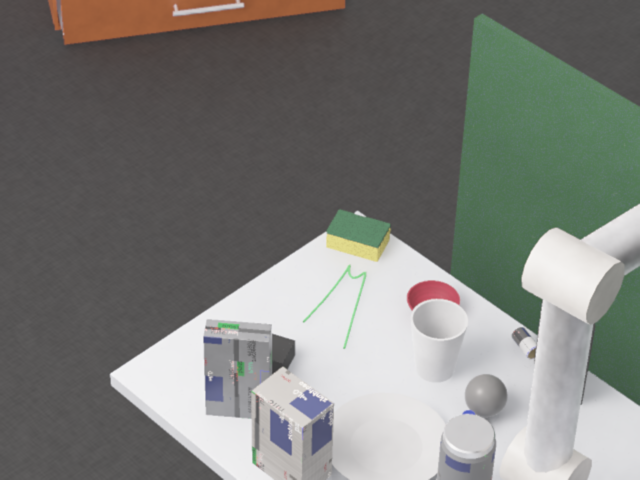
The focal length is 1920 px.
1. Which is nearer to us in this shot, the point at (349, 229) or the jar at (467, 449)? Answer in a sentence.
In the comparison between the point at (349, 229) and the jar at (467, 449), the closer to the camera is the jar at (467, 449).
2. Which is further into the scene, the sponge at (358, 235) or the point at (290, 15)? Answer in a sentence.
Of the sponge at (358, 235) and the point at (290, 15), the camera is farther from the point at (290, 15).
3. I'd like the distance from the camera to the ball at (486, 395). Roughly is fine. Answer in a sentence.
The ball at (486, 395) appears at a camera distance of 2.9 m.
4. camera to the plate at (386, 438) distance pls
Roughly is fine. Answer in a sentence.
In this image, the depth of the plate at (386, 438) is roughly 2.9 m.
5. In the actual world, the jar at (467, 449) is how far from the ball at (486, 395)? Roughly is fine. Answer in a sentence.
The estimated distance from the ball at (486, 395) to the jar at (467, 449) is 0.2 m.
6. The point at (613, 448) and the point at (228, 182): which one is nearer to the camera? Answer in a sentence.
Out of the point at (613, 448) and the point at (228, 182), closest to the camera is the point at (613, 448).
